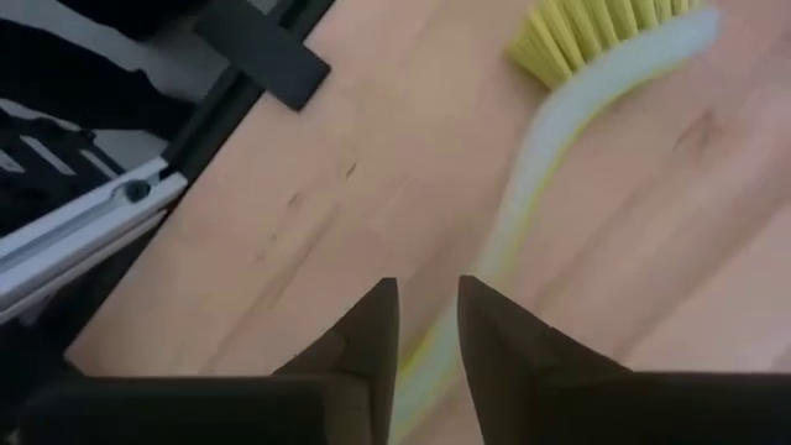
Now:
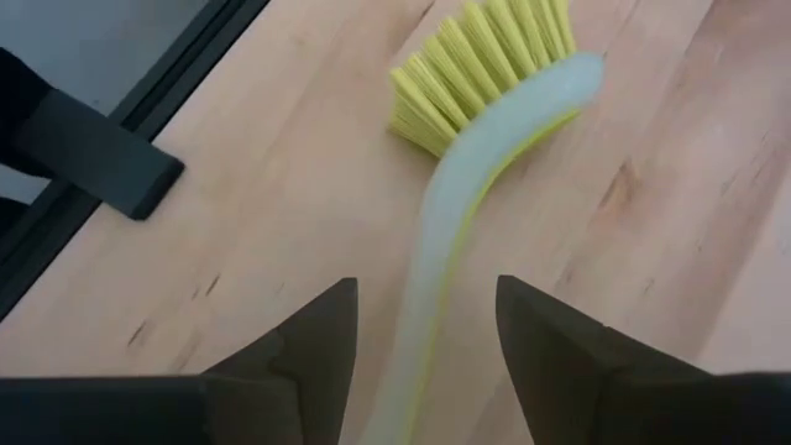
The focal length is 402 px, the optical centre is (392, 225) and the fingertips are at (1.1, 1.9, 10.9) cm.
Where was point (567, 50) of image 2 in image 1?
[691, 4]
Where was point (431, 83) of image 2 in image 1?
[559, 22]
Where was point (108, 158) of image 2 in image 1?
[272, 55]
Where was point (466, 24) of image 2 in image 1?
out of view
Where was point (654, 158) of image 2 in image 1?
[737, 109]
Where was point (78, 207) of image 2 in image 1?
[248, 91]
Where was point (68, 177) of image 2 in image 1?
[238, 64]
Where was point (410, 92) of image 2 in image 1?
[538, 27]
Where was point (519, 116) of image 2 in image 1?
[631, 64]
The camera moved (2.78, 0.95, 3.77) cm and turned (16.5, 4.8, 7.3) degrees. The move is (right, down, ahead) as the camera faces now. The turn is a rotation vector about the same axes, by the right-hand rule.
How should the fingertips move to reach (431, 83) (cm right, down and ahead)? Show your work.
Match in image 1: (559, 22)
Lens distortion: small
Corrected for the turn = (559, 22) rotated by (-16.5, -4.8, -7.3) degrees = (490, 141)
Shift in x = 490 - 431 = 59 px
Pixels from centre = 490 - 392 = 98 px
Depth = (focal length · move right - pixels from centre · move ahead) / shift = (402 · 2.78 - 98 · 3.77) / 59 = (1117.56 - 369.46) / 59 = 748.1 / 59 = 12.7 cm
Right of the camera = (x - centre x) · depth / focal length = (431 - 392) · 12.7 / 402 = 1.2 cm
Down from the camera = (y - centre y) · depth / focal length = (83 - 225) · 12.7 / 402 = -4.5 cm
Offset = (right, down, depth) - fingertips = (1.2, -4.5, 12.7) - (1.1, 1.9, 10.9) = (0.1, -6.4, 1.8) cm
If I closed now, would that point be between the fingertips? no
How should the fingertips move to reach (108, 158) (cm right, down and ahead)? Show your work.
Match in image 1: (272, 55)
Lens distortion: small
Corrected for the turn = (272, 55) rotated by (-16.5, -4.8, -7.3) degrees = (231, 194)
Shift in x = 231 - 108 = 123 px
Pixels from centre = 231 - 392 = -161 px
Depth = (focal length · move right - pixels from centre · move ahead) / shift = (402 · 2.78 - (-161) · 3.77) / 123 = (1117.56 - (-606.97)) / 123 = 1724.53 / 123 = 14.0 cm
Right of the camera = (x - centre x) · depth / focal length = (108 - 392) · 14.0 / 402 = -9.9 cm
Down from the camera = (y - centre y) · depth / focal length = (158 - 225) · 14.0 / 402 = -2.3 cm
Offset = (right, down, depth) - fingertips = (-9.9, -2.3, 14.0) - (1.1, 1.9, 10.9) = (-11.0, -4.2, 3.1) cm
If I closed now, would that point be between the fingertips? no
